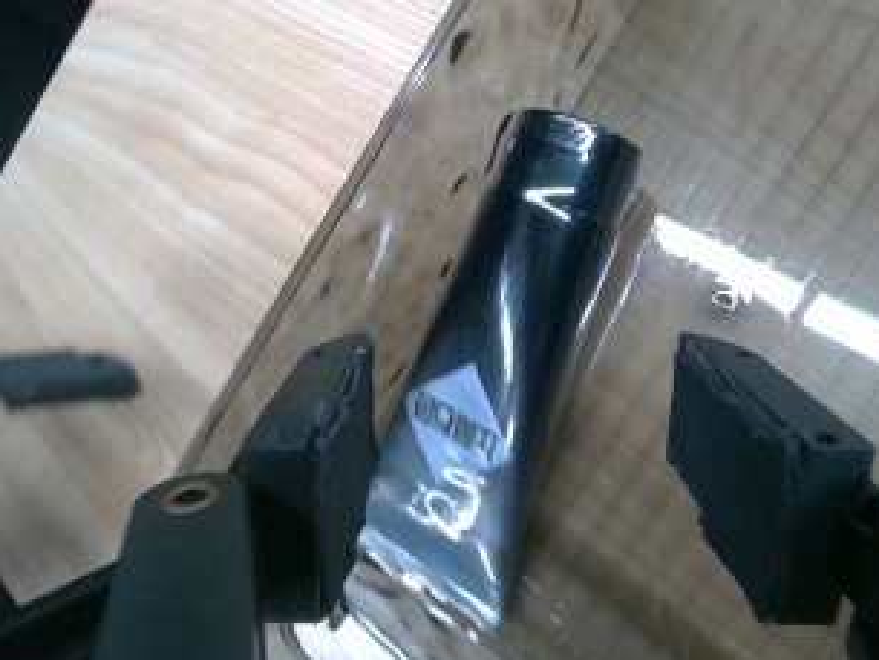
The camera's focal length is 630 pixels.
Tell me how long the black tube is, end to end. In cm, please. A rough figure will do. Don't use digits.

fourteen centimetres

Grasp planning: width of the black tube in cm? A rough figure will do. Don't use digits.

four centimetres

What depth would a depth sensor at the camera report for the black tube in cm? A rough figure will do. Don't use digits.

eighteen centimetres

